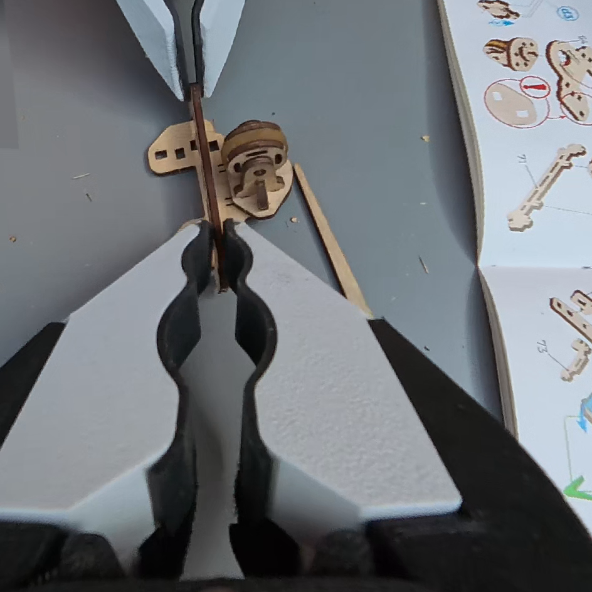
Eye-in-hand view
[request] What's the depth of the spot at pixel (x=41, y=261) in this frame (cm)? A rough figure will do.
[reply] 16 cm
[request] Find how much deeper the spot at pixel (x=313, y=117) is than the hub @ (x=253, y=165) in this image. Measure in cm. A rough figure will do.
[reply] 4 cm
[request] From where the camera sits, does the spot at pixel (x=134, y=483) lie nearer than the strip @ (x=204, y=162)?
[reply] yes
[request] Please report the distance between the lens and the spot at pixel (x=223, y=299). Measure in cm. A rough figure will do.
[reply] 17 cm
